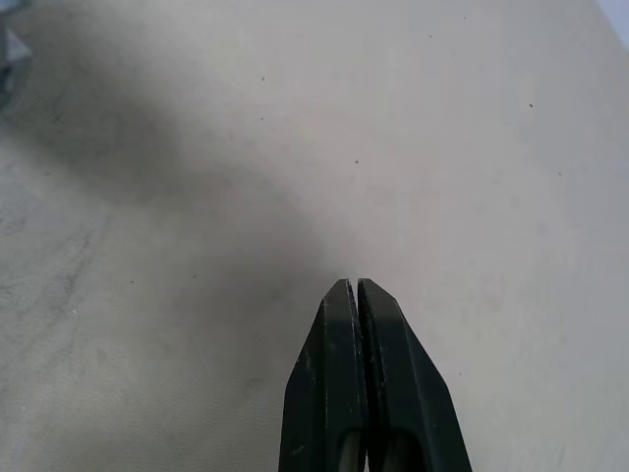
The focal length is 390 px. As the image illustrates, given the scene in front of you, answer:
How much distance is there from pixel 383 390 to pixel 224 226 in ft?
0.226

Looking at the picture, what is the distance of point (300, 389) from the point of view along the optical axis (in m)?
0.068

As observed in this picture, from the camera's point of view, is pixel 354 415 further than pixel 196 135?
No

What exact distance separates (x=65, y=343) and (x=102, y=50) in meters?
0.082

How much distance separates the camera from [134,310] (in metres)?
0.098

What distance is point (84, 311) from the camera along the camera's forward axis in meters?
0.093

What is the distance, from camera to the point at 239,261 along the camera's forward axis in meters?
0.112

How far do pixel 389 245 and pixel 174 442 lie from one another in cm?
9.0

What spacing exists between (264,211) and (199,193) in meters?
0.021

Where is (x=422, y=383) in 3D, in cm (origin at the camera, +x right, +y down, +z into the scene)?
(1.9, 2.5, 6.5)

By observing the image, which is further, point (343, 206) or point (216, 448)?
point (343, 206)

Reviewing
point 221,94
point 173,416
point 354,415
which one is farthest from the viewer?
point 221,94

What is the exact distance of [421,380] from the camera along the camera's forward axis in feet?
0.215

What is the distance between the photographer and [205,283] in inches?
4.18

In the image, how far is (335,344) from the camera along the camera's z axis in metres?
0.071

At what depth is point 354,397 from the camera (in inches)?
2.45

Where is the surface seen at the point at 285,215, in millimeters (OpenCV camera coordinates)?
(-8, -6, 124)

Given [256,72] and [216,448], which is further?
[256,72]

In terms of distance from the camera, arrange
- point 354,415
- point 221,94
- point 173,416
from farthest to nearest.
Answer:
point 221,94 > point 173,416 > point 354,415

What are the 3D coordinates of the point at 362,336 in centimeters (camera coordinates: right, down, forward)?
(1.0, 2.0, 7.6)

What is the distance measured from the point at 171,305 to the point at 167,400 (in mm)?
23

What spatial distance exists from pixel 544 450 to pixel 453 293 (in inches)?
2.56

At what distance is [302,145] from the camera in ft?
0.445
